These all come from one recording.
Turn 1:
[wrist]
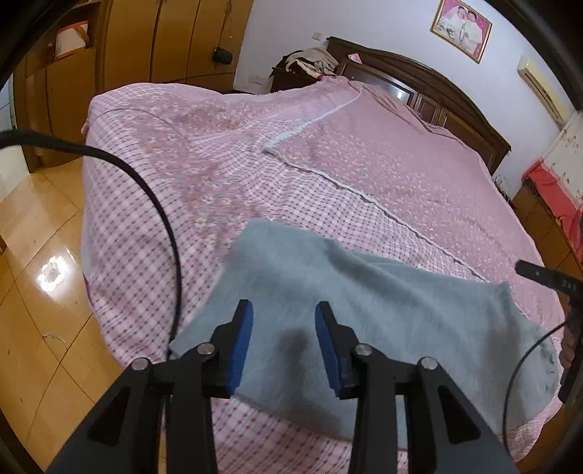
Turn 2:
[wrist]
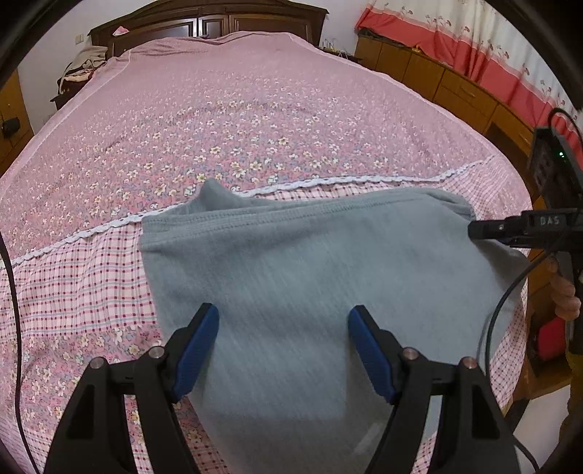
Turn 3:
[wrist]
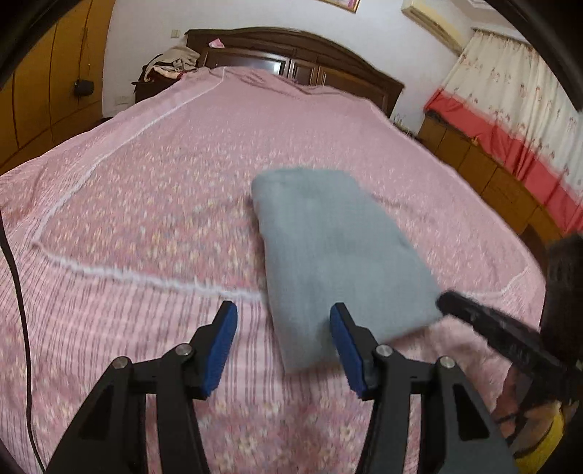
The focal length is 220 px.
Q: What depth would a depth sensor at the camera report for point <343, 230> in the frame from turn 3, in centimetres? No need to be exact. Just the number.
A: 20
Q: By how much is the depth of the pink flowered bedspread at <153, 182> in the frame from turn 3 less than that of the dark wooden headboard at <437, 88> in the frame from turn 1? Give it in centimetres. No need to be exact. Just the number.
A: 101
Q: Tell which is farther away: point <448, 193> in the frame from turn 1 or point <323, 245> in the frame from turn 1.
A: point <448, 193> in the frame from turn 1
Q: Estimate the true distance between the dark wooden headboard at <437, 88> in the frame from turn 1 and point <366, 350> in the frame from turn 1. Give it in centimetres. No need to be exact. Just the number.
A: 233
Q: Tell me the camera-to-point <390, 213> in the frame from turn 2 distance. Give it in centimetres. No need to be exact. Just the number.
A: 15
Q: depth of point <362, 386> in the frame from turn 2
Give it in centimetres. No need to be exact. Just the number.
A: 10
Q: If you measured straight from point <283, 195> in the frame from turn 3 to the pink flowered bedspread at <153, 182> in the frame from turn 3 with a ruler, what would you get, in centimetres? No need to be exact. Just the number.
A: 15
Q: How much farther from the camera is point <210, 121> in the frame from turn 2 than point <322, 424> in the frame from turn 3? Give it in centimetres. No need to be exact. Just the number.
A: 12
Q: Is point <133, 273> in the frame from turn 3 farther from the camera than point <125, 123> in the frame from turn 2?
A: no
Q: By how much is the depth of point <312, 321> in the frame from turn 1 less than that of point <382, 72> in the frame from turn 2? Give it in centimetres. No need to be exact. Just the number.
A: 128
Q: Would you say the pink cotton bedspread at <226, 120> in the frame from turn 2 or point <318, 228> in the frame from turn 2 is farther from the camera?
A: pink cotton bedspread at <226, 120> in the frame from turn 2
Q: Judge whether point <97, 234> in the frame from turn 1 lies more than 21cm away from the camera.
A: no
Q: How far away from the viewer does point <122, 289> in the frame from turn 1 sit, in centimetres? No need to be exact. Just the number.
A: 12
